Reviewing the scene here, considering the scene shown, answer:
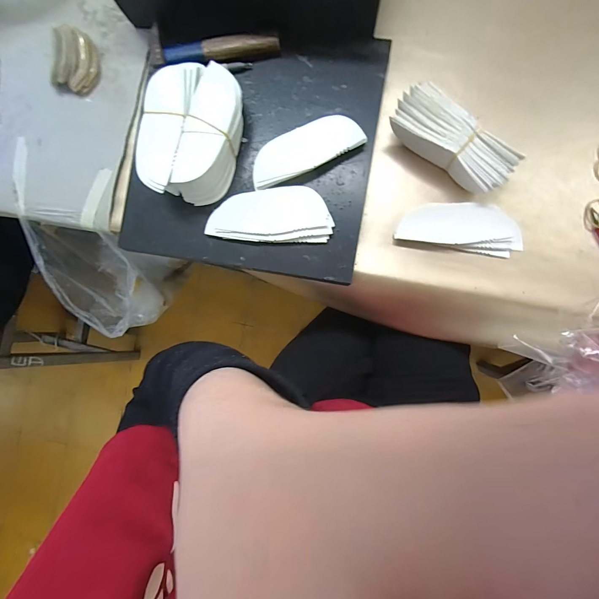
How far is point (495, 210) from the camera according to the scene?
38.4cm

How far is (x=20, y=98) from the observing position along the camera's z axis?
445 mm

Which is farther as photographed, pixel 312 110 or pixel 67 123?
pixel 67 123

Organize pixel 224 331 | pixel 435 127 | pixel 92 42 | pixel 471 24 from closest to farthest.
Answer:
pixel 435 127 < pixel 471 24 < pixel 92 42 < pixel 224 331

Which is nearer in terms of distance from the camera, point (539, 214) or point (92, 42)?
point (539, 214)

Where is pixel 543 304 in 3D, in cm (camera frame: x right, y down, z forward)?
(29.8, 0.6, 38.9)

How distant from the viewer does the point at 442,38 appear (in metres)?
0.400

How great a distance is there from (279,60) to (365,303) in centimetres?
32.6

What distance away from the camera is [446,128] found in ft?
1.164

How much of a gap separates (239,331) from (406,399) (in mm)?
758

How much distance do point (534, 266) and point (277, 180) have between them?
0.332m

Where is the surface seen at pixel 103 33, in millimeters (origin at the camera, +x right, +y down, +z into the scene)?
(-269, -366, 437)

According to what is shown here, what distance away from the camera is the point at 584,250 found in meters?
0.382

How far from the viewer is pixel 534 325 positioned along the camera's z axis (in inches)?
15.54

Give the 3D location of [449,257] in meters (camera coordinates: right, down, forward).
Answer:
(0.191, -0.053, 0.407)

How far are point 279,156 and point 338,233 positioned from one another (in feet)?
0.377

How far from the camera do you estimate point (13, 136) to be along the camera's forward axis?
0.447m

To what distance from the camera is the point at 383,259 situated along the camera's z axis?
41.1 cm

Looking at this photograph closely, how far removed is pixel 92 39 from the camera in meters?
0.435

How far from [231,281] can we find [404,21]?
75.8 cm

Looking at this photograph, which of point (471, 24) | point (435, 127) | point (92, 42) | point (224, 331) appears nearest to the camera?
point (435, 127)

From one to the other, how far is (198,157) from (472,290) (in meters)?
0.365

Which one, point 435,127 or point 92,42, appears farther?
point 92,42
